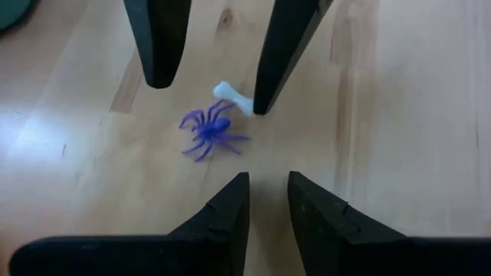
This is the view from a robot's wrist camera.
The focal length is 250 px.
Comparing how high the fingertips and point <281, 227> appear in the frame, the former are higher.
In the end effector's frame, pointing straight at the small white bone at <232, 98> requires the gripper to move up.
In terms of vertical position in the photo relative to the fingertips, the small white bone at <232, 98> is further up.
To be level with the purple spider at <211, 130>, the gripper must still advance 2 centimeters.
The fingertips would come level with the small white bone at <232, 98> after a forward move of 3 centimeters.
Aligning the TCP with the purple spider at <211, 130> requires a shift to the left.
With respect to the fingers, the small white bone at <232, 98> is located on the left.
